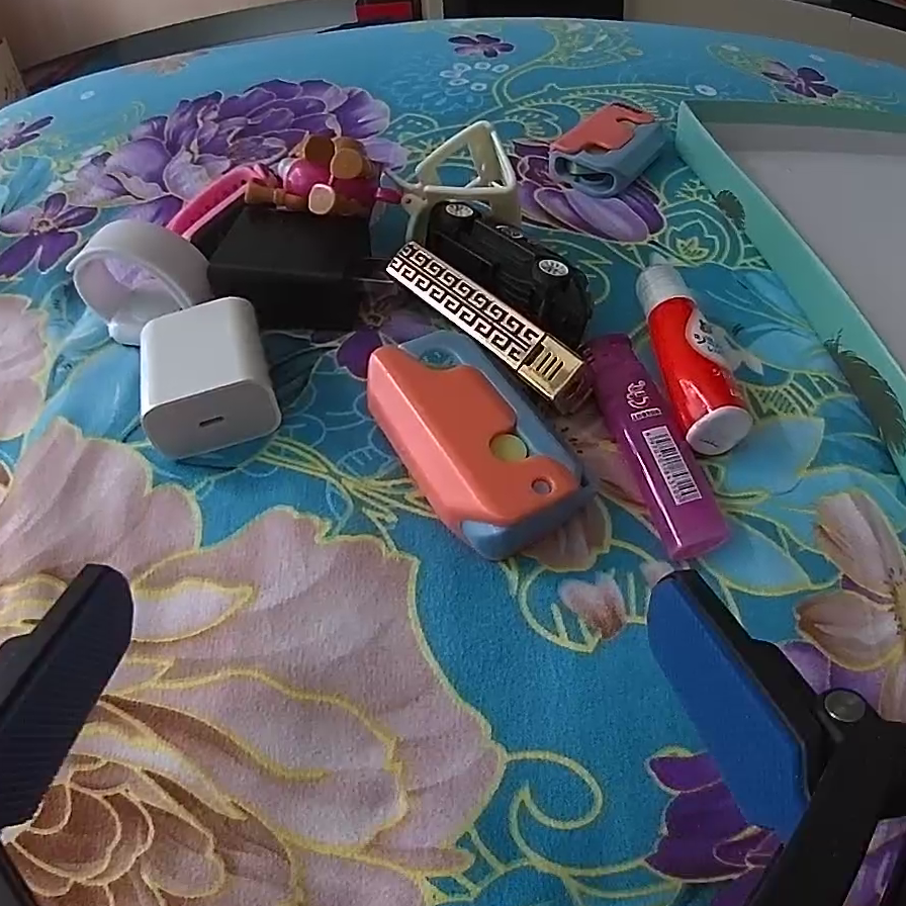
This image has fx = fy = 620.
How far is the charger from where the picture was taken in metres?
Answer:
The camera is 0.183 m from the charger.
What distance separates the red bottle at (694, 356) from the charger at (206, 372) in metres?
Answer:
It comes to 0.149 m.
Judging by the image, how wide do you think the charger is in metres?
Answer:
Best guess: 0.040 m.
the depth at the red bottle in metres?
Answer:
Estimated at 0.173 m.
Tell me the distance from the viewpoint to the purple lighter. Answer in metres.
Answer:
I'd estimate 0.167 m.
